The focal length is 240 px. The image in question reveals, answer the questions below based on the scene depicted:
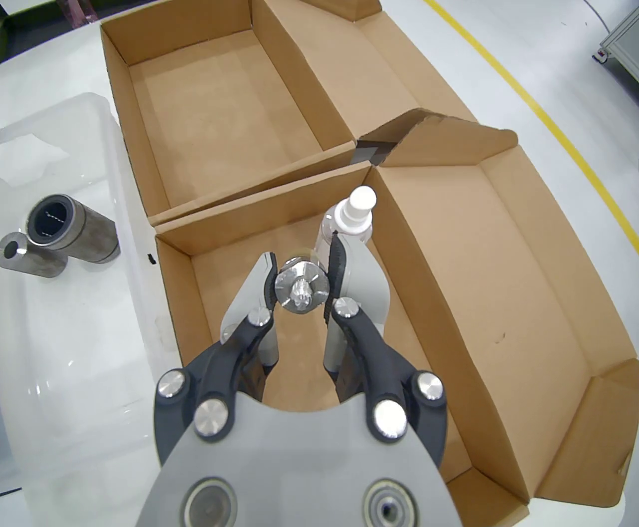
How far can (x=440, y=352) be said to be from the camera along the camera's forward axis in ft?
0.738

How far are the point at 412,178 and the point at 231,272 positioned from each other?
0.217 metres

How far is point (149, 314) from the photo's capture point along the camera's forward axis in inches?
6.34

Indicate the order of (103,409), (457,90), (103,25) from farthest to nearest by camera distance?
(457,90)
(103,25)
(103,409)

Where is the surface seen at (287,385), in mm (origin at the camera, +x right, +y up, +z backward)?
(-24, -132, -236)

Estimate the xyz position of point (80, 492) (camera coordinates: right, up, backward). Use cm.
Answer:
(-23.0, -23.9, -20.1)

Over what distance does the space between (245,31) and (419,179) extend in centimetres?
37.4

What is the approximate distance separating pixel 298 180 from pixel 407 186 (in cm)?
10.9

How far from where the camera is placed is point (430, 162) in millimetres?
262

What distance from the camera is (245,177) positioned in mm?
295

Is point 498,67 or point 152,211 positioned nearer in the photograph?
point 152,211

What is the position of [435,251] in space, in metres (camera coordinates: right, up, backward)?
(0.112, 0.002, -0.214)

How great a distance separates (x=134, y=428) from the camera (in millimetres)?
222

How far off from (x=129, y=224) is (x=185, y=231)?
47 millimetres

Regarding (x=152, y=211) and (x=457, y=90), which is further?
(x=457, y=90)

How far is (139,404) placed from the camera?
22.9 cm

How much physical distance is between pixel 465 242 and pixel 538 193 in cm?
17.4

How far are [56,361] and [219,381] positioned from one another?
1.006 feet

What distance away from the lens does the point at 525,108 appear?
1.250 metres

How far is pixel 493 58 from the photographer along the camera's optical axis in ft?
4.444

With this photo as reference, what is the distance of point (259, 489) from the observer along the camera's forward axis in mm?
46

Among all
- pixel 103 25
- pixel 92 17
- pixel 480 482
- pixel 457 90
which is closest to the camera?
pixel 480 482
